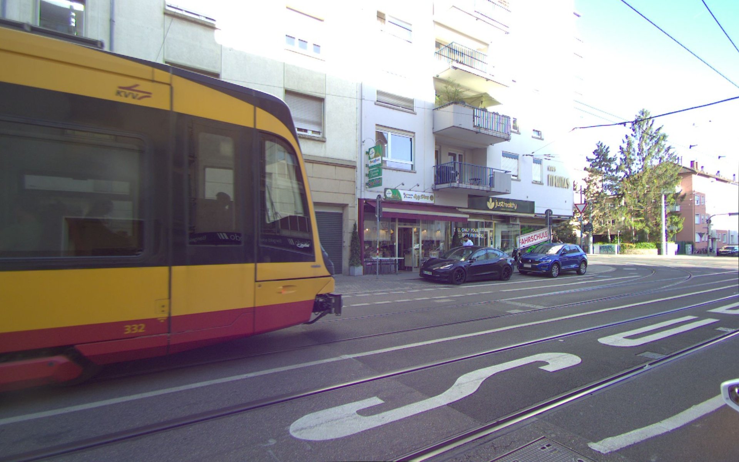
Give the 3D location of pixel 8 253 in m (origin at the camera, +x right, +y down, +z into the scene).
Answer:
(-3.13, 0.16, 3.26)

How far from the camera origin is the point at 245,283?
14.6 ft

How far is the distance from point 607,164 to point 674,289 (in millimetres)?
54262

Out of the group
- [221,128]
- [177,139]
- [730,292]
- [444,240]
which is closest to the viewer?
[177,139]

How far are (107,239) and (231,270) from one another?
121 cm

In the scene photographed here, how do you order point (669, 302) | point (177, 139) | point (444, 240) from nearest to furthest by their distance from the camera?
point (177, 139) → point (669, 302) → point (444, 240)

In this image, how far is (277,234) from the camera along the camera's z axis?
4.70 meters

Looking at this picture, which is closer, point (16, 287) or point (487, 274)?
point (16, 287)

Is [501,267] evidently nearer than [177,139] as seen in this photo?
No

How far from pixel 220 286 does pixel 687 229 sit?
240 feet

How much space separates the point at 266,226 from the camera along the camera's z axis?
477 centimetres

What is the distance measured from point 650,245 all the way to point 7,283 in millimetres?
65286

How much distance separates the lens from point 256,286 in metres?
4.48

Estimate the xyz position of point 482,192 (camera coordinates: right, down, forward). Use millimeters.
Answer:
(6172, -2239, 21199)

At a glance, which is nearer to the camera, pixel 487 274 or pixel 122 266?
pixel 122 266

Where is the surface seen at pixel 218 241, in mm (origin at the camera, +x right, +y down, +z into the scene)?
(-1720, 86, 4221)

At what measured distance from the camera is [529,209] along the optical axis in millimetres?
23924

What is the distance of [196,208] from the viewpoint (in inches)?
161

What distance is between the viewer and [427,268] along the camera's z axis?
14.8m

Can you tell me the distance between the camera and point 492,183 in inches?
769

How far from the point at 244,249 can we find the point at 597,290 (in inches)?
414

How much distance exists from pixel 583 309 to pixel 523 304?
122cm

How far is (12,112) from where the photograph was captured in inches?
132
